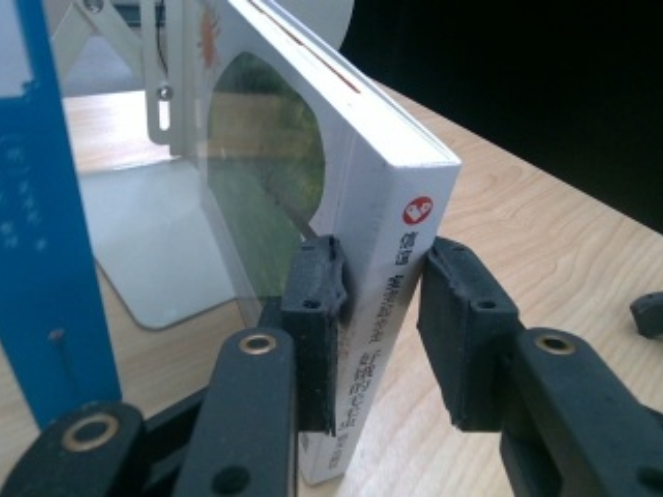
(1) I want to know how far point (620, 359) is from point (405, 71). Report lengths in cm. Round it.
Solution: about 126 centimeters
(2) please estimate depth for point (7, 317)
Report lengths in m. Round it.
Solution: about 0.12 meters
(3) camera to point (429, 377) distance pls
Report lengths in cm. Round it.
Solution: about 21 centimeters
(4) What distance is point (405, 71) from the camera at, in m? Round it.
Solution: about 1.35 meters
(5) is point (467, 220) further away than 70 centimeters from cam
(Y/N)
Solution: N
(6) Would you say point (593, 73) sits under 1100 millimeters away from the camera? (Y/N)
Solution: Y
